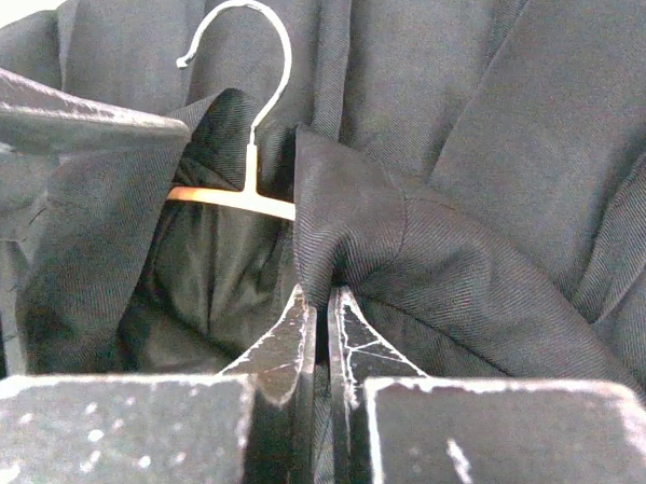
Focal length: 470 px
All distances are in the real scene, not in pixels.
Q1. How far from pixel (574, 402) is pixel (264, 96)?
A1. 227 mm

Q2. How far does pixel (583, 212) lie from the point of view of this shot?
A2. 211 mm

Q3. Answer this for the image: pixel (52, 341) closer to the camera than pixel (574, 402)?
A3. no

Q4. Where along the depth axis is pixel (337, 301), counting from the camera?
A4. 122 mm

